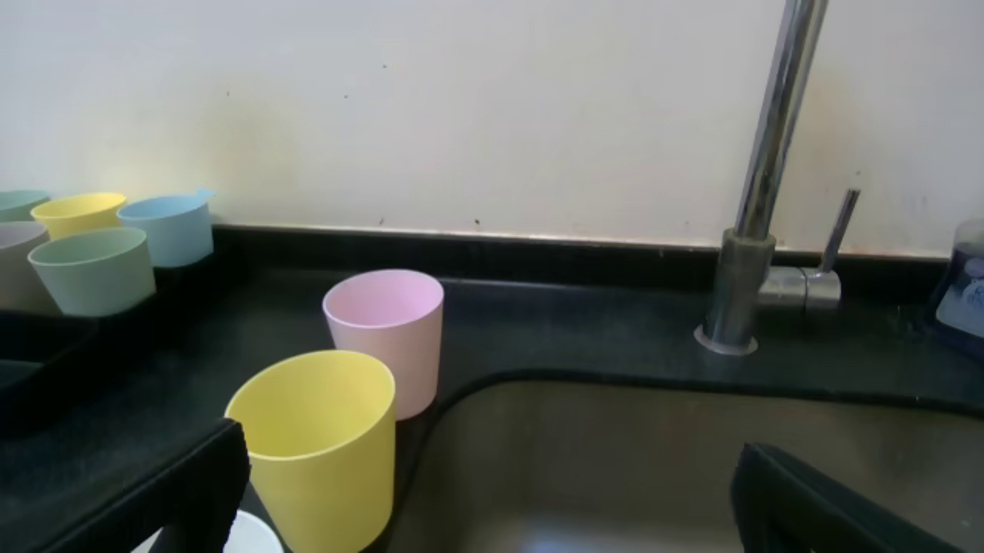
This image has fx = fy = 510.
[request] Which side edge of the frame is the tap closest to: left or right?
[1] left
[2] right
[reply] [2]
[request] Horizontally in the camera view, the space between the pink cup and the tap lies on which side of the pink cup, left or right?
[1] left
[2] right
[reply] [2]
[request] Would a sideways shift to the camera's right take the gripper toward or away from the pink cup?
[1] away from
[2] toward
[reply] [1]
